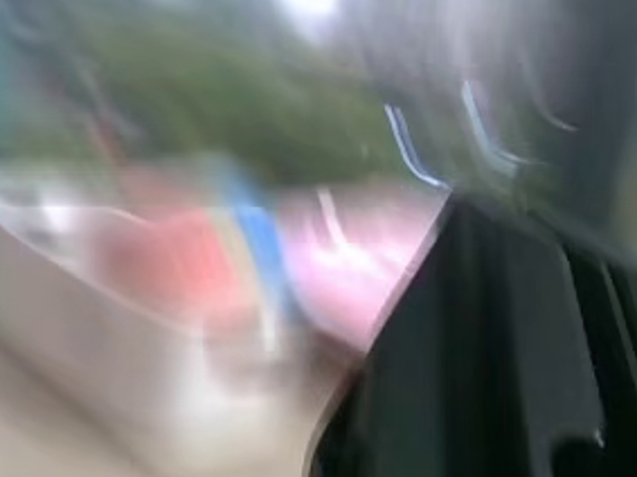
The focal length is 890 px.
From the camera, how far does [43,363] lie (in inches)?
18.54

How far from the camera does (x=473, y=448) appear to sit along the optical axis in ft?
0.220

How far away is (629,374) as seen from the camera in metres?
0.072

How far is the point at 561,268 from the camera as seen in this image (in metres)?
0.078

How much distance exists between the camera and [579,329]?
0.238 feet

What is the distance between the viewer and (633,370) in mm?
73

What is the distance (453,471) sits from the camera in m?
0.066
